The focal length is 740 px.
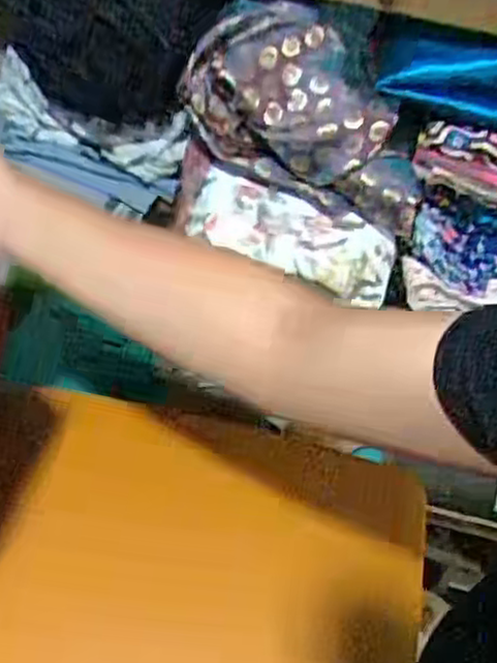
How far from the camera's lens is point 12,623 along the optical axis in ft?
2.376

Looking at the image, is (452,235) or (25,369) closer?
(452,235)

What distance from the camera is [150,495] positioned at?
778 mm

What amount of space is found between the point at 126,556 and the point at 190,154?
0.420 meters

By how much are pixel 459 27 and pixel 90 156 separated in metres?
0.370

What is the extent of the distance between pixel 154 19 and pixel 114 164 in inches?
5.91

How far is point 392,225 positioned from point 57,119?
351 millimetres

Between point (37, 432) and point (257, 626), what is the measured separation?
31.8 cm

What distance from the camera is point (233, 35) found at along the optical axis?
2.146 ft

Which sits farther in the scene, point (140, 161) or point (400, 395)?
point (140, 161)

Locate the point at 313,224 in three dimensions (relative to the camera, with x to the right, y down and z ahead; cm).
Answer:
(6.0, -9.6, 69.7)

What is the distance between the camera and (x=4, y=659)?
2.330 ft

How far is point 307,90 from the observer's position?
0.650 metres

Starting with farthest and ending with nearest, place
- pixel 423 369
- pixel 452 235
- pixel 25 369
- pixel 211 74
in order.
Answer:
1. pixel 25 369
2. pixel 452 235
3. pixel 211 74
4. pixel 423 369

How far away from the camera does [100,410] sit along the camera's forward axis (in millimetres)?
798

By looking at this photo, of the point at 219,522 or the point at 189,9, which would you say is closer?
the point at 189,9

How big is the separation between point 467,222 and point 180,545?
0.435 m

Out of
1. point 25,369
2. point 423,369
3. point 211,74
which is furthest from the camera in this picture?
point 25,369

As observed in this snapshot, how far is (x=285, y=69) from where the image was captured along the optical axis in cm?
64.8

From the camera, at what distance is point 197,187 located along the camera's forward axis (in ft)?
2.364

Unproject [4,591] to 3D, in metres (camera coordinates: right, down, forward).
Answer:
(-0.249, 0.264, 0.728)

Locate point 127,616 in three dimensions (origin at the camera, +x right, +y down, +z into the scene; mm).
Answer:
(-129, 303, 754)

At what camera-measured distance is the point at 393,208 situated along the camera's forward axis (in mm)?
683
